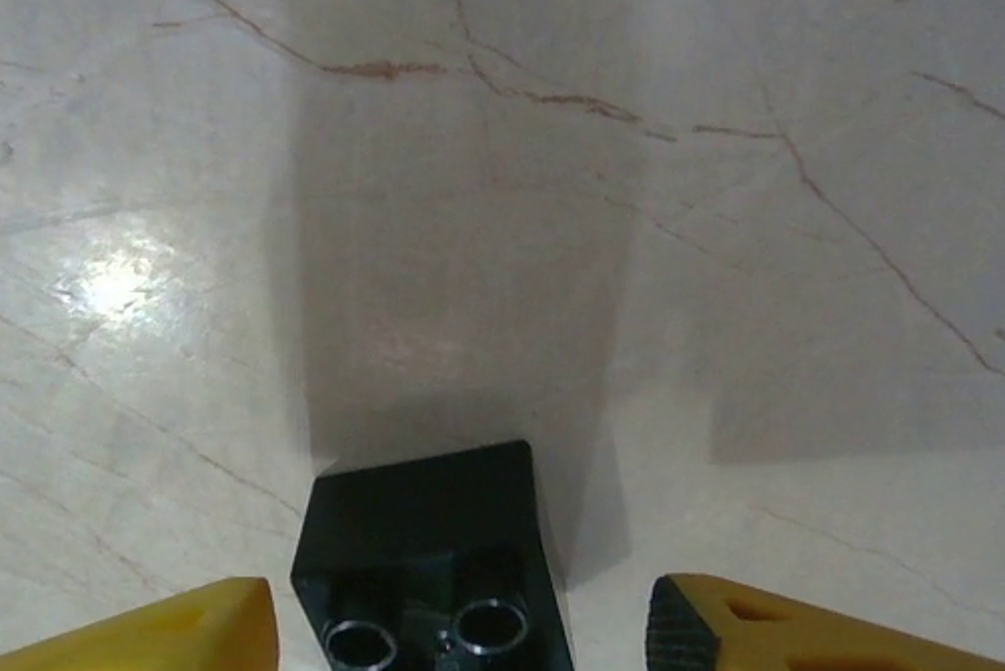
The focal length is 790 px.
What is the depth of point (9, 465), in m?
0.112
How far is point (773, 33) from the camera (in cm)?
8.4
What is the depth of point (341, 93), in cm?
8.7
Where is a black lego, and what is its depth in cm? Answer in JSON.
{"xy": [437, 595], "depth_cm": 9.8}
